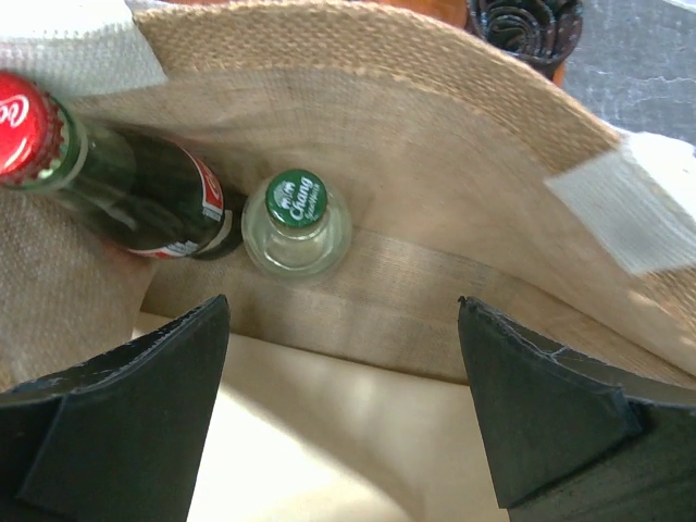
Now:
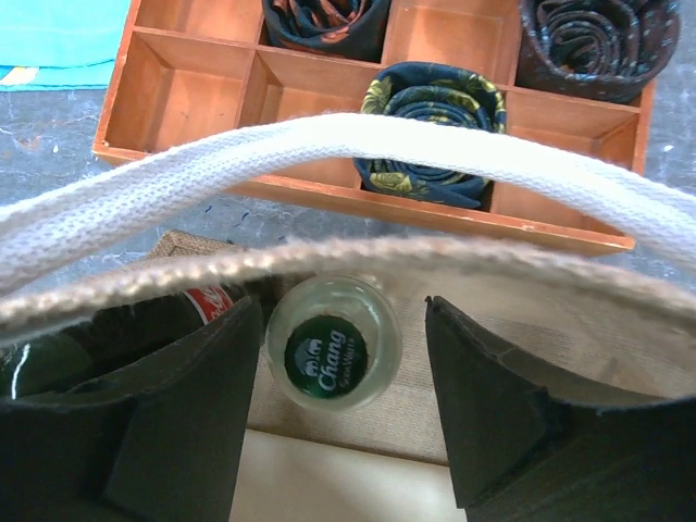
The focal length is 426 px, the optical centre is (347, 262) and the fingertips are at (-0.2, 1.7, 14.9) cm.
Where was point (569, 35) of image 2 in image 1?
[504, 25]
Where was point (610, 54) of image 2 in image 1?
[534, 45]
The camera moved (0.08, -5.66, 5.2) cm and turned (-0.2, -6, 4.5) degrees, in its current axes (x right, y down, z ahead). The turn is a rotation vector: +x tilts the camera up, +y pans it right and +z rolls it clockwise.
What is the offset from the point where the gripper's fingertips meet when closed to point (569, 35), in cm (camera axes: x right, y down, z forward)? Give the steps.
Same point in image 1: (504, 25)
Lens distortion: small
With the camera's turn undone = (504, 25) rotated by (0.2, 6, -4.5) degrees = (537, -1)
Shift in y = -1 - 35 = -36 px
Pixels from centre = -1 - 262 = -263 px
Depth = (focal length * move down - pixels from centre * move ahead) / shift = (426 * (-5.66) - (-263) * 5.2) / (-36) = (-2411.16 - (-1367.6)) / (-36) = -1043.56 / (-36) = 29.0 cm
Right of the camera: about 15.3 cm
Down from the camera: about -15.7 cm
Offset = (right, down, depth) - fingertips = (15.3, -15.7, 29.0) - (-0.2, 1.7, 14.9) = (15.5, -17.4, 14.1) cm
Between the fingers? no
